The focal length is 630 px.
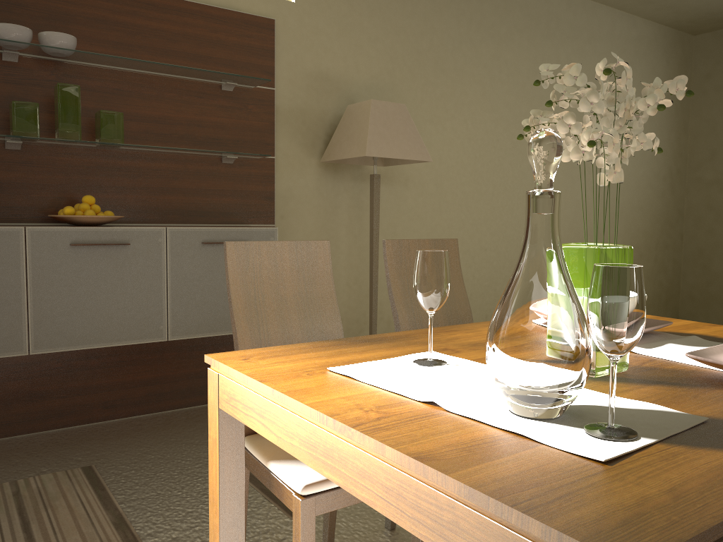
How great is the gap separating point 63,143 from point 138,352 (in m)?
1.14

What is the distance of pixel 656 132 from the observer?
6.14m

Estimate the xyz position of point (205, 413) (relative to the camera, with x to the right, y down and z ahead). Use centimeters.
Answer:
(-87, 79, 347)

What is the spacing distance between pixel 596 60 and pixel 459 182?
77.8 inches

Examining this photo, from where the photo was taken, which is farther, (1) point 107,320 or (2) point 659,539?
(1) point 107,320

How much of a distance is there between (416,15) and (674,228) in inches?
149

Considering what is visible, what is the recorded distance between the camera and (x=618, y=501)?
2.18ft

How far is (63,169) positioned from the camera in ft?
10.2

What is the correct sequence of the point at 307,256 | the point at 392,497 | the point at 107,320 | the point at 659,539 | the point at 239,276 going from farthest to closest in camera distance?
the point at 107,320 > the point at 307,256 > the point at 239,276 > the point at 392,497 > the point at 659,539

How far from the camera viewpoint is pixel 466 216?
4.76 metres

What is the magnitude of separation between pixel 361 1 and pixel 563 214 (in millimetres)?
2542

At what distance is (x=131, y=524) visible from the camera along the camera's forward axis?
87.3 inches

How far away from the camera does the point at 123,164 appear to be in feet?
10.7

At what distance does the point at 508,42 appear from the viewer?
4877mm

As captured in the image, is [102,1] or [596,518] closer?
[596,518]

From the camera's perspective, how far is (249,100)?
3642 mm

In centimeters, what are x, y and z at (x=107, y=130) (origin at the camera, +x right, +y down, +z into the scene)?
(-123, -68, 303)

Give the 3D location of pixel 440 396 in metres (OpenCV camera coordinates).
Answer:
(0.13, 0.21, 1.03)

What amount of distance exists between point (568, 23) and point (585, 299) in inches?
188

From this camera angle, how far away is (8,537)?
6.92 feet

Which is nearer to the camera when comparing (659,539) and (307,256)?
(659,539)

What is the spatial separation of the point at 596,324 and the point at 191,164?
118 inches

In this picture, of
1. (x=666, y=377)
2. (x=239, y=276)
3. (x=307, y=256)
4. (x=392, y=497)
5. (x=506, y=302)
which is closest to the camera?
(x=392, y=497)
